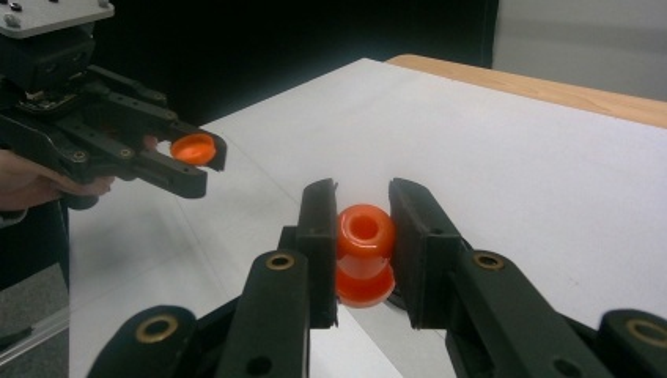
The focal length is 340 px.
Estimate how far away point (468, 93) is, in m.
0.435
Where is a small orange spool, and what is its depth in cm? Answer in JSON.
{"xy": [367, 232], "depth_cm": 9.6}
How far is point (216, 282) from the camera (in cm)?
26.4
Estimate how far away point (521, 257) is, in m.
0.232
